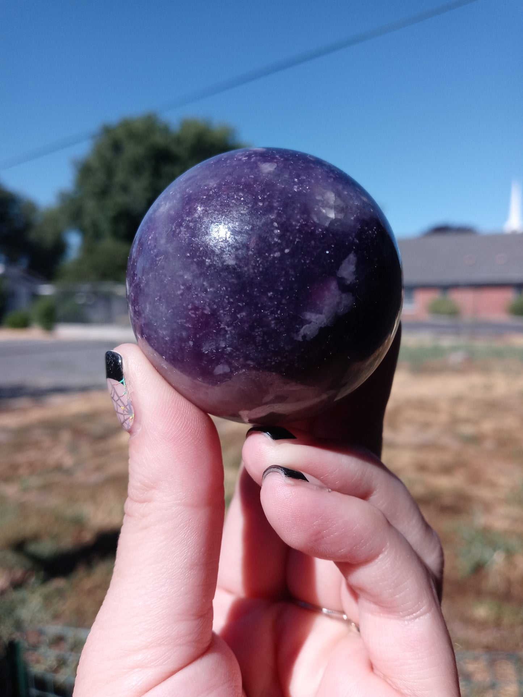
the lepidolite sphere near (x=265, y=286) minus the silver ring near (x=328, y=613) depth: -3.5 cm
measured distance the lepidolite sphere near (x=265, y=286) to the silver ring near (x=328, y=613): 9.1 cm
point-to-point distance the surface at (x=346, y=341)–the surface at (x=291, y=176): 3.8 cm
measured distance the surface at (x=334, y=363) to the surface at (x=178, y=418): 3.8 cm
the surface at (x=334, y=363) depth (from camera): 15.6 cm
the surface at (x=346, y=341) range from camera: 15.5 cm
